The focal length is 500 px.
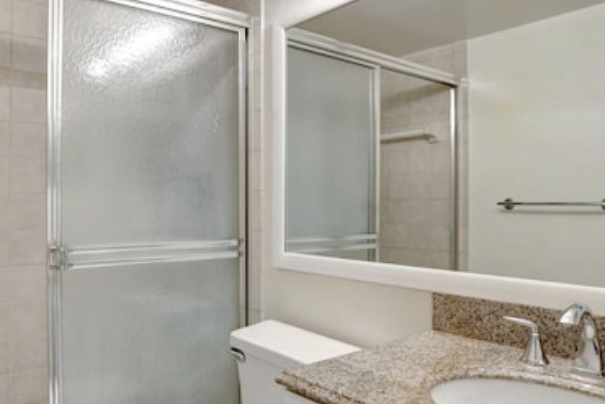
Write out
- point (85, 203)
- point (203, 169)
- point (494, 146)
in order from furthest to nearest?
point (203, 169) > point (85, 203) > point (494, 146)

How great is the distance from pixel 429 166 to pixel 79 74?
3.91 ft

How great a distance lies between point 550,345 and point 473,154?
0.52 m

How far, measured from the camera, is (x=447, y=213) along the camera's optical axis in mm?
1486

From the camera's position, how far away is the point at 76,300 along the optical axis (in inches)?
65.0

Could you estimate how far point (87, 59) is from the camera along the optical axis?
5.41 feet

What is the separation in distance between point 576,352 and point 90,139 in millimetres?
1521

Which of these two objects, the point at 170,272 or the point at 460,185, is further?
the point at 170,272

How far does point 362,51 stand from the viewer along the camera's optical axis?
174cm

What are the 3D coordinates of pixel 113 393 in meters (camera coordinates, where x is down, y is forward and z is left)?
(0.68, 1.74, 0.68)

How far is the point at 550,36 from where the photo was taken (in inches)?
50.9

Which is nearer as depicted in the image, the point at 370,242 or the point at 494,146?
the point at 494,146

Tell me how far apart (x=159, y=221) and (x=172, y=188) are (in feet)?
0.45

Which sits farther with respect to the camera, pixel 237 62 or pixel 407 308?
pixel 237 62

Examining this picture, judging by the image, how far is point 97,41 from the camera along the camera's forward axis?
1674 mm

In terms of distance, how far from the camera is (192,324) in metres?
1.96

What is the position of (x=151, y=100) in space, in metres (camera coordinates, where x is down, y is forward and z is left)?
(-0.38, 1.82, 0.57)

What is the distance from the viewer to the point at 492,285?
134cm

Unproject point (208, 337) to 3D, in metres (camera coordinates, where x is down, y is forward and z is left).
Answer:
(0.55, 2.01, 0.39)

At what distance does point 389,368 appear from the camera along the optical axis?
1.13 meters

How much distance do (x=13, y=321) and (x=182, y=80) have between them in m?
1.40

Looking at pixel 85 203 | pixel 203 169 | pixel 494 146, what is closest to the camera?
pixel 494 146

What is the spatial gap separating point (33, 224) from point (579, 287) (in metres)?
2.22
